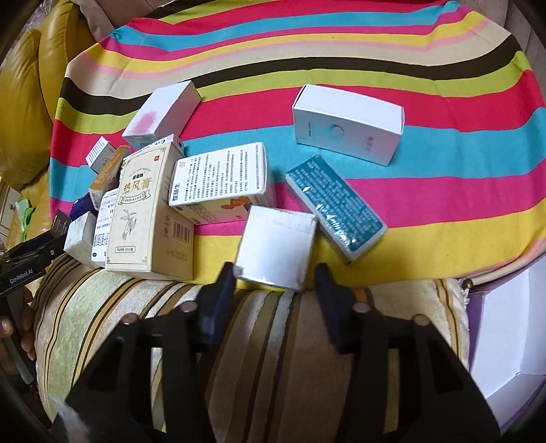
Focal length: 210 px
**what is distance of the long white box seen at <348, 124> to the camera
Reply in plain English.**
The image puts the long white box seen at <348, 124> at a depth of 13cm.

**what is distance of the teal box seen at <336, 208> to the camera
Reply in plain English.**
The image puts the teal box seen at <336, 208> at a depth of 12cm.

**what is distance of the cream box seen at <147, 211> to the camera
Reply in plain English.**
The image puts the cream box seen at <147, 211> at a depth of 12cm.

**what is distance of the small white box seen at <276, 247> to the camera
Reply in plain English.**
The image puts the small white box seen at <276, 247> at a depth of 11cm.

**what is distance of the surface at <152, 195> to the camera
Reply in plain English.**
The image puts the surface at <152, 195> at a depth of 12cm.

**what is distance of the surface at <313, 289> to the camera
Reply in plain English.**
The image puts the surface at <313, 289> at a depth of 13cm.

